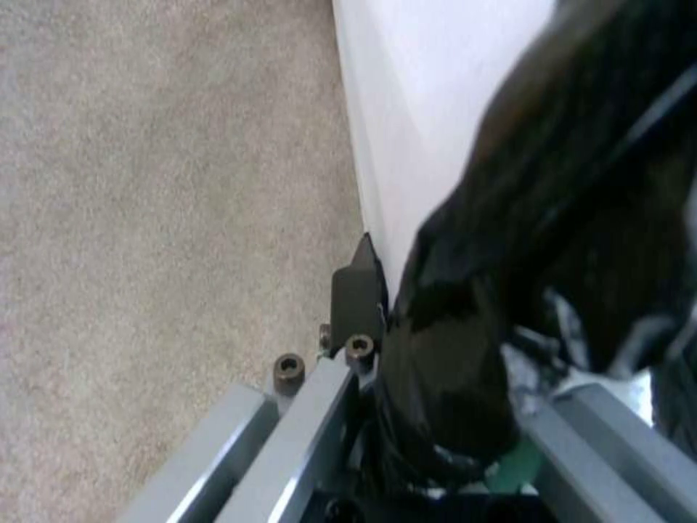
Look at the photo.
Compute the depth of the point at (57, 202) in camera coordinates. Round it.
26 cm
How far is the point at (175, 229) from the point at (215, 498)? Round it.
27 cm
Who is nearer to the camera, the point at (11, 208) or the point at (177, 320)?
the point at (11, 208)
